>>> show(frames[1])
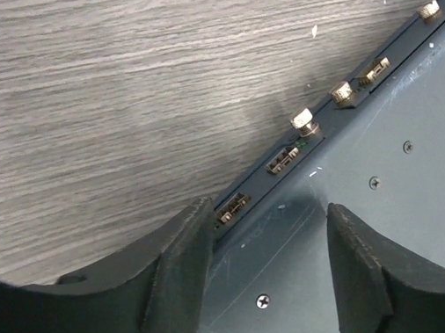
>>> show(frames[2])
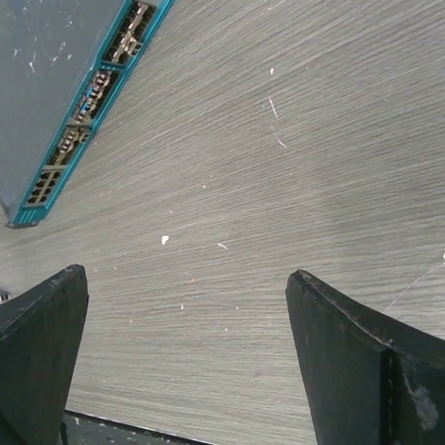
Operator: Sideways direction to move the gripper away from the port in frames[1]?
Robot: left
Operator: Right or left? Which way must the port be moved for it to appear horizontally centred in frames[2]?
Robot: right
